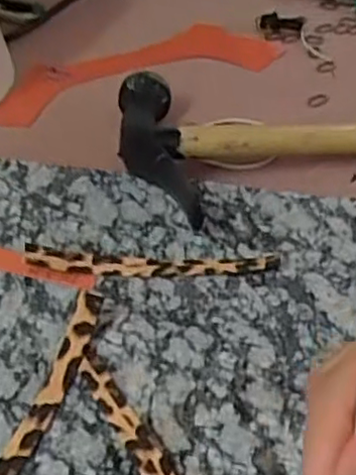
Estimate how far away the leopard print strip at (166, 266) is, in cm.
34.0
